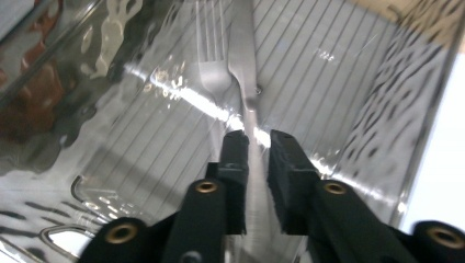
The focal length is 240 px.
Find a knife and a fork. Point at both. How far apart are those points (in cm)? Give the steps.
Knife: pixel (241, 53), depth ≈ 18.5 cm
Fork: pixel (212, 41), depth ≈ 18.6 cm
Offset in the image plane ≈ 2.5 cm
Depth offset = 18.6 - 18.5 = 0.1 cm
Straight-line distance = √(offset in the image plane² + depth offset²) = √(2.5² + 0.1²) = 2.5 cm
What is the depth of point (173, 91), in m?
0.175
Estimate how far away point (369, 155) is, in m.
0.133
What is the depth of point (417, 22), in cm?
16.3
